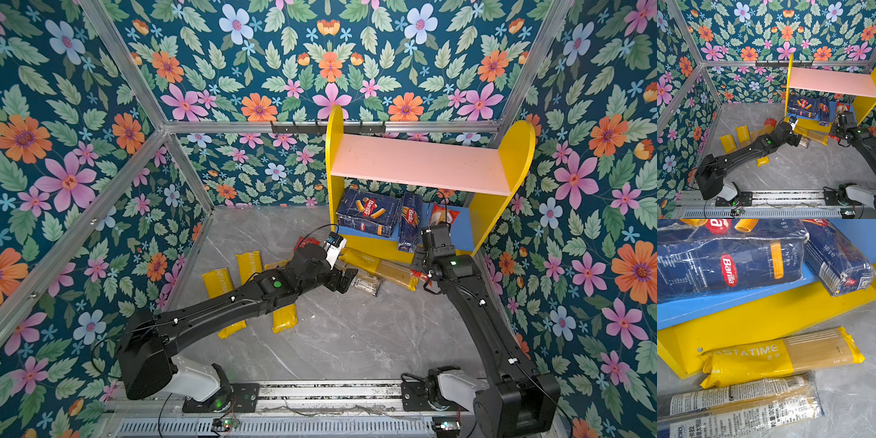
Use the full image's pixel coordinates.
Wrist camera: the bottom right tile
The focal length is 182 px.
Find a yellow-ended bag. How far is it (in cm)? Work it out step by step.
Pixel: (781, 357)
Edges: (703, 371), (855, 344)
Size in pixels = sqrt((855 - 703)^2 + (371 - 344)^2) = 154 px
Physical size: about 28.9 cm
Depth = focal length * physical size / size in pixels = 182 * 28.9 / 154 = 34.2 cm
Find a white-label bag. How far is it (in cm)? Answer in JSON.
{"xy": [733, 414], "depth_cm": 27.4}
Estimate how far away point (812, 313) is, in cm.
42.3
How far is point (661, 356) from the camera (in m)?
0.253
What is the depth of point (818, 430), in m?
0.309
